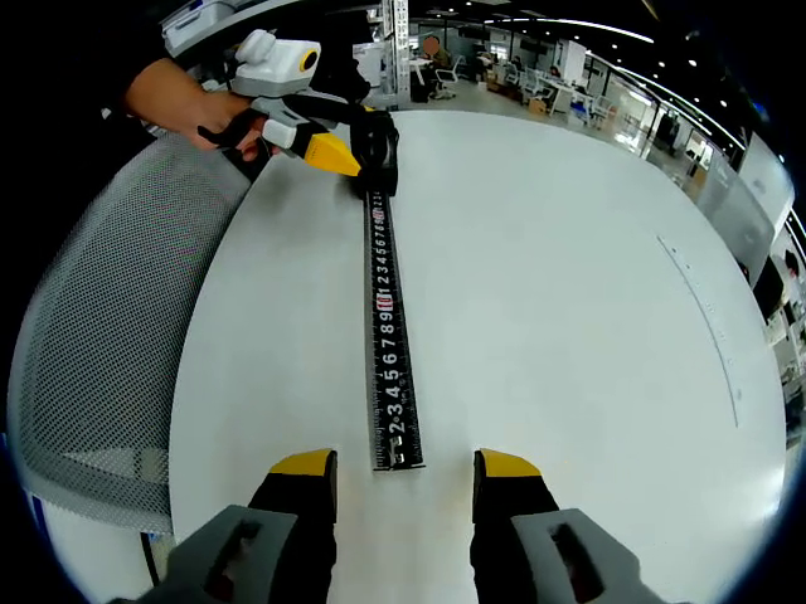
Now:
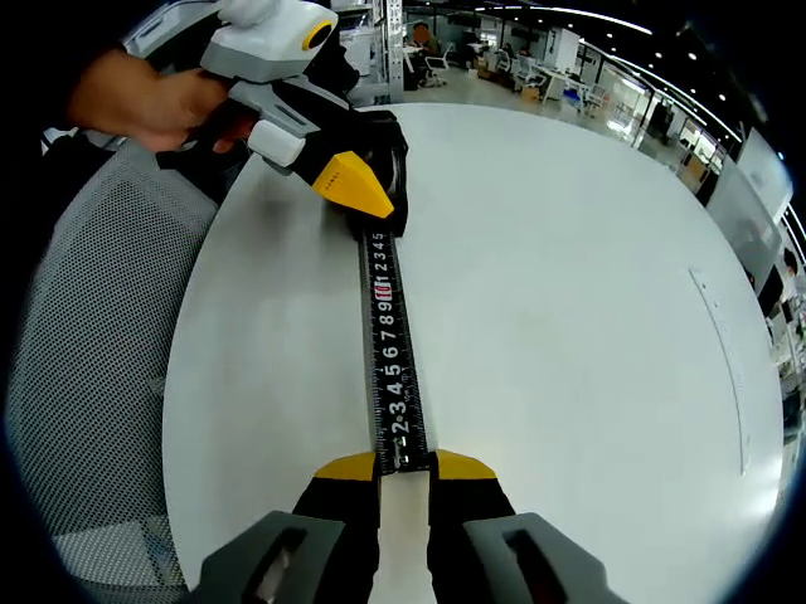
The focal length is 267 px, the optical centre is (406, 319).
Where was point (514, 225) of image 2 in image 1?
[482, 189]
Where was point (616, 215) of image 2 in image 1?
[580, 188]
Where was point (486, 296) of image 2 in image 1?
[454, 228]
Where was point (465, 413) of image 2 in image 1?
[433, 296]
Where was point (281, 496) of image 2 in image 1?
[282, 359]
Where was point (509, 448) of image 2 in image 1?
[469, 324]
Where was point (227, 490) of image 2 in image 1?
[236, 363]
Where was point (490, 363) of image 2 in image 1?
[454, 266]
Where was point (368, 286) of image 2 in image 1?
[367, 217]
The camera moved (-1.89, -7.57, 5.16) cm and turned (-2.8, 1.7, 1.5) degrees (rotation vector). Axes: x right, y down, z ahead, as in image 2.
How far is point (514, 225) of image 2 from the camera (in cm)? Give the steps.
Match in image 1: (482, 189)
Lens distortion: too large to triangulate
Estimated depth ≈ 19.6 cm
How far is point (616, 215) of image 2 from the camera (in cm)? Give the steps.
Match in image 1: (580, 188)
Lens distortion: too large to triangulate
Estimated depth ≈ 21.4 cm
